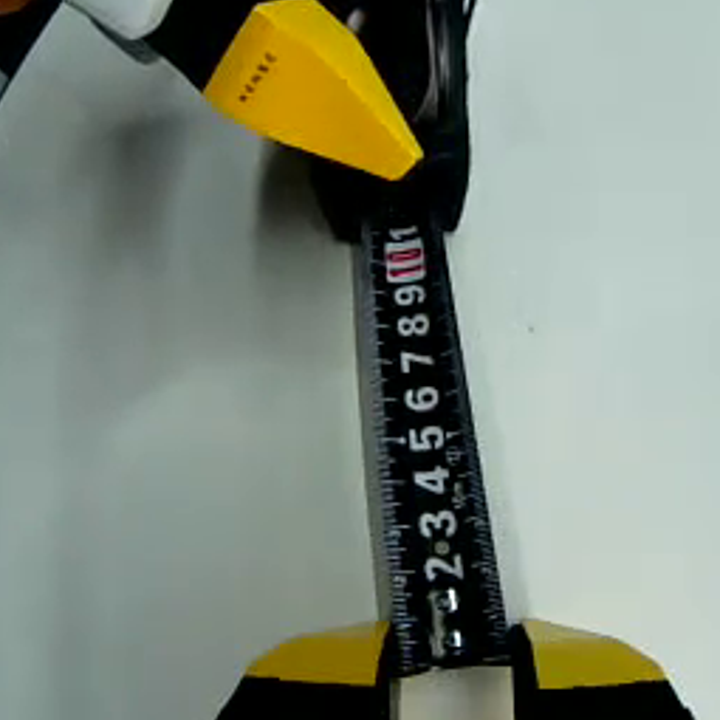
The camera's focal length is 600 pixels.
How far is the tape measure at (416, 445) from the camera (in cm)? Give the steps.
Real size ~ 2.4 cm
Endpoints: (368, 453), (471, 436)
Size in the image = sqrt((471 - 368)**2 + (453 - 436)**2) = 104 px
Distance = focal length * real size / size in the image = 600 * 2.4 / 104 = 13.8 cm
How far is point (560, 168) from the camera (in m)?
0.189
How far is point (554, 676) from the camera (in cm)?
8.1
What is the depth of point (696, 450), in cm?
14.3
